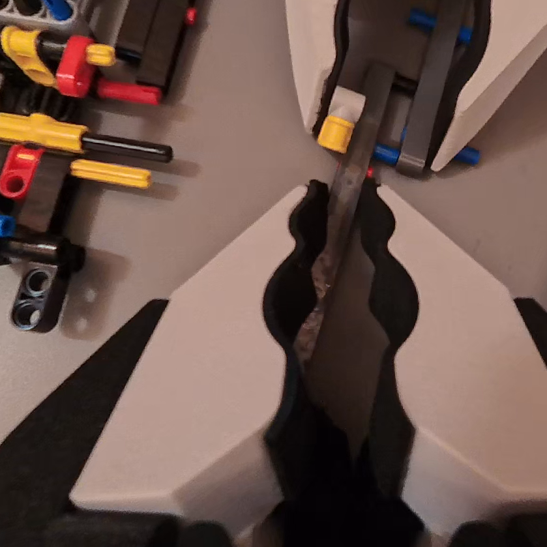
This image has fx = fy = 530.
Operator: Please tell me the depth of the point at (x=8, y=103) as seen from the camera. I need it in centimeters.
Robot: 15.4 cm.
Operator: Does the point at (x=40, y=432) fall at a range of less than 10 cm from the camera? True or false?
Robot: True.
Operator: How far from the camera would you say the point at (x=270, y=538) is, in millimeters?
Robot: 133 mm.
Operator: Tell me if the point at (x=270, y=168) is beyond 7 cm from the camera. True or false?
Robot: True.
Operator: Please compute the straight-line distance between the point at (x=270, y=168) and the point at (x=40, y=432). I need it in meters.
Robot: 0.098 m.
